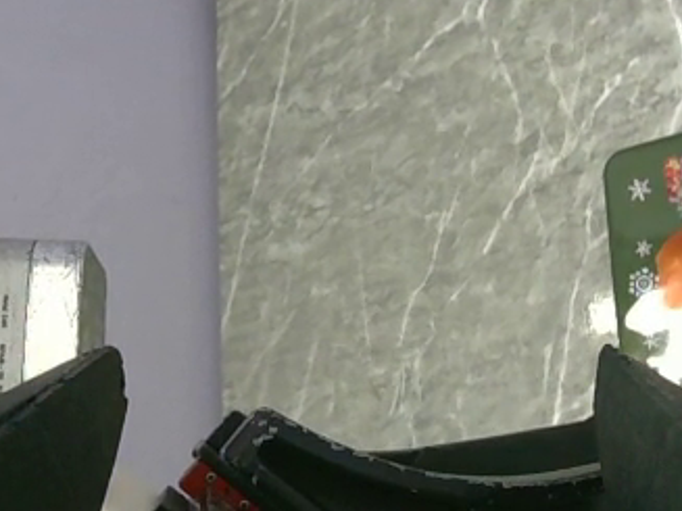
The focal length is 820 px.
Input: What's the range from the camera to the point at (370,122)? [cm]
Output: 68.9 cm.
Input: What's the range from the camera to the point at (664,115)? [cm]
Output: 50.8 cm.
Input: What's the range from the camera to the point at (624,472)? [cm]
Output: 12.6 cm.
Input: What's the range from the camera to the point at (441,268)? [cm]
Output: 62.0 cm.
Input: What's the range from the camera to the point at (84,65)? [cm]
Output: 76.9 cm.
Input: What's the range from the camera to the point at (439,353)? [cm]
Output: 61.3 cm.
